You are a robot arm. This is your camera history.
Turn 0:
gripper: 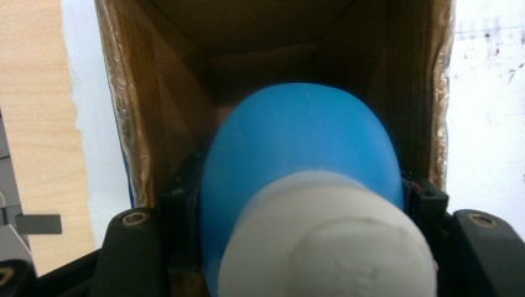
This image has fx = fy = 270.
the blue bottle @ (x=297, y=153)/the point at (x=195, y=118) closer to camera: the blue bottle @ (x=297, y=153)
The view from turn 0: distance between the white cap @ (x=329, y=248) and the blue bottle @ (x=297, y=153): 1.0 inches
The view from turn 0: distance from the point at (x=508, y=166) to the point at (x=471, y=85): 3.4 inches
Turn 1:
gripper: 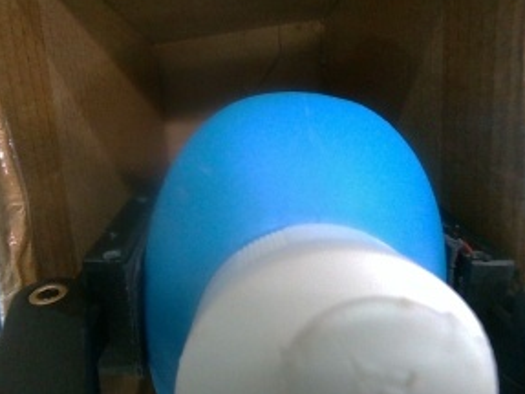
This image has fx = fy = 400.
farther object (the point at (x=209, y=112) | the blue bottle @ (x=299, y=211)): the point at (x=209, y=112)
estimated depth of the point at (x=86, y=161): 4.0 inches
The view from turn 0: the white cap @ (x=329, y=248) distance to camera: 1.9 inches
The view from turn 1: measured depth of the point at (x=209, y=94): 8.6 inches
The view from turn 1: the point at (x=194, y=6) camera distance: 5.9 inches
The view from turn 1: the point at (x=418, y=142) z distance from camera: 3.8 inches
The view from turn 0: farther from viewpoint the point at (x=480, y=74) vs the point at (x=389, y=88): the point at (x=480, y=74)
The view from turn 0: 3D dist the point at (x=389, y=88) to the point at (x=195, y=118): 4.1 inches
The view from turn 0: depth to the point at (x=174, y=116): 4.8 inches
